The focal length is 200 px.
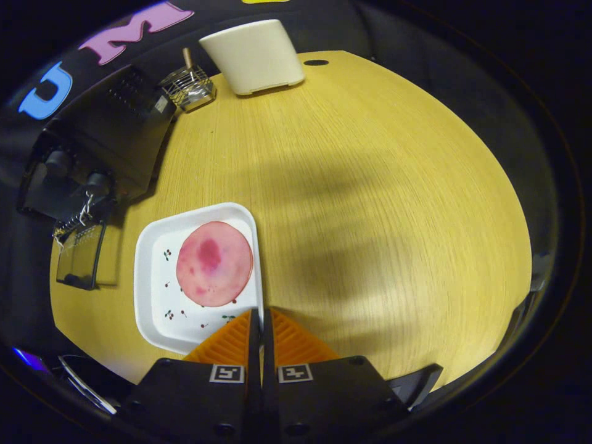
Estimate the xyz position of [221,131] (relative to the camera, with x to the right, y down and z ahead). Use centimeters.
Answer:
(-10.2, -15.2, 25.1)

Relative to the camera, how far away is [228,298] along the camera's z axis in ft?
0.515

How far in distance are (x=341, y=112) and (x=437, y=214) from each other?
17.9 cm

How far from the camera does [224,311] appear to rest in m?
0.155

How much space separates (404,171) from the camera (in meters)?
0.177

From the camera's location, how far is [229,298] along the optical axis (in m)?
0.157

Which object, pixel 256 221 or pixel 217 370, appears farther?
pixel 256 221

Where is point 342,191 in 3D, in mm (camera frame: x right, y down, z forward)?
(43, -32, 182)

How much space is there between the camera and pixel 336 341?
0.135m

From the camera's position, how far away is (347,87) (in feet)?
0.793

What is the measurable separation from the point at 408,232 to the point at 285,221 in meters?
0.111

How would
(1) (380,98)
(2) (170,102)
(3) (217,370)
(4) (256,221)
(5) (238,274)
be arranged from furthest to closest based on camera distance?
(2) (170,102)
(1) (380,98)
(4) (256,221)
(5) (238,274)
(3) (217,370)

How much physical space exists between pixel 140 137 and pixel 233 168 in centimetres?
16.1

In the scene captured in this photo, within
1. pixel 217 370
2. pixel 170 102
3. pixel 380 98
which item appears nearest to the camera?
pixel 217 370

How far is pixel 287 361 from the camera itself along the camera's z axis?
76 mm

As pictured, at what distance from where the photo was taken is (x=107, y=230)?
23.9 centimetres

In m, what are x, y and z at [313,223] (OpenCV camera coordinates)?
(0.015, 0.001, 0.176)

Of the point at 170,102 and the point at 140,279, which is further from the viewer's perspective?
the point at 170,102

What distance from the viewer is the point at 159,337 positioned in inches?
5.76

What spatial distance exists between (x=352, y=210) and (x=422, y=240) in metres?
0.072

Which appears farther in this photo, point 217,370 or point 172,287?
point 172,287

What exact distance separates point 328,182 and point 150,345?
0.303 m
